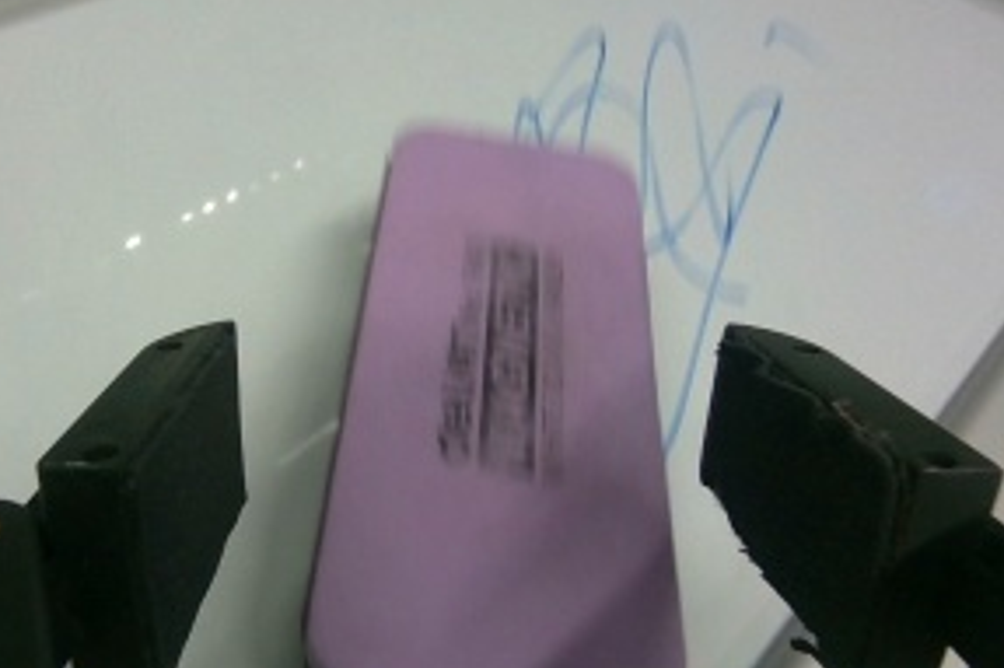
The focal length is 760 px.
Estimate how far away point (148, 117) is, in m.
0.193
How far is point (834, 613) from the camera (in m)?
0.076
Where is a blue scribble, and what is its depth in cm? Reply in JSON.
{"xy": [582, 99], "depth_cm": 21.8}
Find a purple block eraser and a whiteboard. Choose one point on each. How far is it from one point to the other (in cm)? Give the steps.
Purple block eraser: at (495, 592), depth ≈ 10.6 cm
Whiteboard: at (68, 187), depth ≈ 17.7 cm
Offset in the image plane ≈ 11.6 cm
Depth offset = 17.7 - 10.6 = 7.1 cm
Total distance = √(offset in the image plane² + depth offset²) = √(11.6² + 7.1²) = 13.6 cm
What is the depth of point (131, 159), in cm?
18.4
